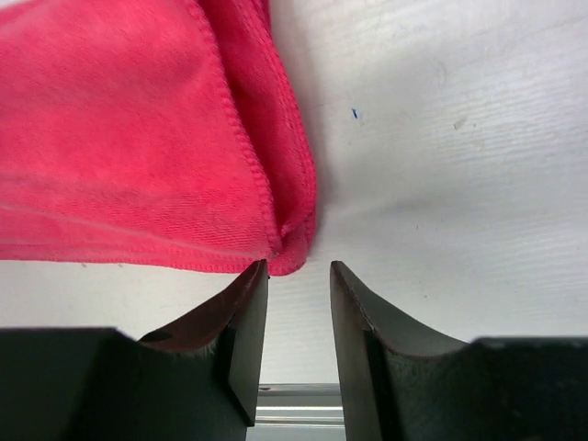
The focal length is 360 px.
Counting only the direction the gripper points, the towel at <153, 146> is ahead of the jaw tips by 0.058 m.
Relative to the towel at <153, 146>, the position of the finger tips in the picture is lower.
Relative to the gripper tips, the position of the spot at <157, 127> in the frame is higher.
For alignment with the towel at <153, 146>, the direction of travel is left.
